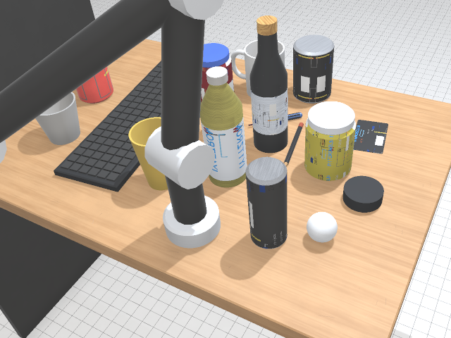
how far is it the bottle at 268,90 to the ball at 321,227
In inches, please. Tell me briefly. That's roughly 9.1 inches.
Can you estimate how far the pen at 293,144 is from the card at 370,136? In inches, please. Tell me briefly. approx 5.4 inches
When you look at this photo, can you tell me which of the two, the pen at 293,144 or the ball at 321,227, is positioned farther away from the camera that took it? Tell me briefly. The pen is further.
hey which is further back, the point at 445,287 or the card at 370,136
Tell me briefly. The point at 445,287, by depth.
quick q: the bottle at 268,90 farther from cam than the point at 42,51? no
Can you tell me whether the point at 330,45 or the point at 258,203 is closer to the camera? Tell me briefly. I'd say the point at 258,203.
Where along the depth axis is the point at 247,132, counting from the camera? In inches, please. Tell me briefly. The depth is 36.0 inches.
